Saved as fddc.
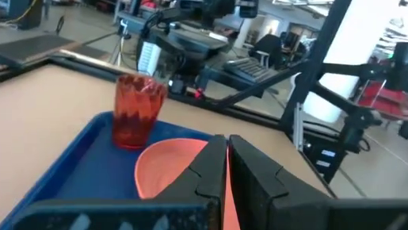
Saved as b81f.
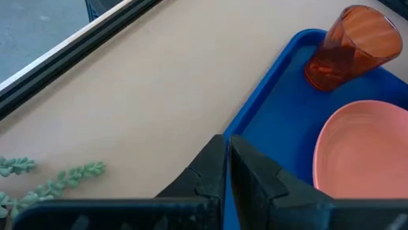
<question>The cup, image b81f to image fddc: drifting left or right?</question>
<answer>Left</answer>
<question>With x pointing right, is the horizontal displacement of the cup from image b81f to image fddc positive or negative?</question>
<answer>Negative</answer>
